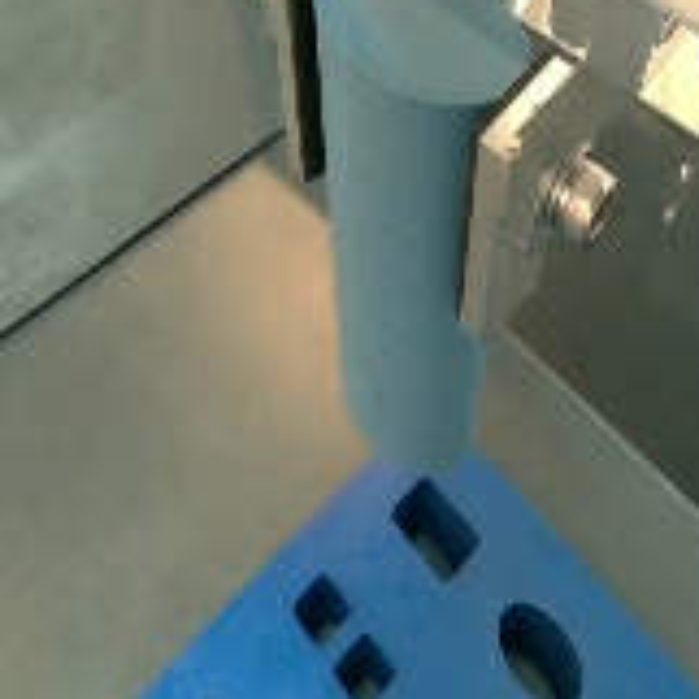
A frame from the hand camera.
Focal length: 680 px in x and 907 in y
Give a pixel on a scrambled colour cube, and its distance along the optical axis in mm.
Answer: No scrambled colour cube in view, so I can't say.
